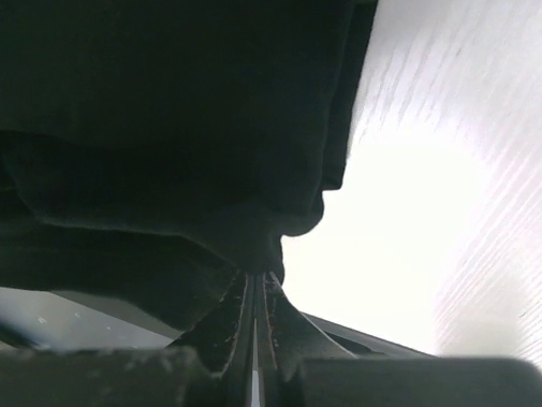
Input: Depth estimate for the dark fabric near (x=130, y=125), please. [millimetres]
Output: 198 mm
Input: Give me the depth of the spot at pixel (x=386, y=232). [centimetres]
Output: 23.2 cm
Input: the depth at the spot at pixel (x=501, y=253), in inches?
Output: 8.6 in
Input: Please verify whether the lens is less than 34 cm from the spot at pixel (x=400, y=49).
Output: yes
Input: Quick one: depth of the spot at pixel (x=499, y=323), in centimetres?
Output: 26.6 cm
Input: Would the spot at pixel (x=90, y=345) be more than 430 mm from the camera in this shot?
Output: yes
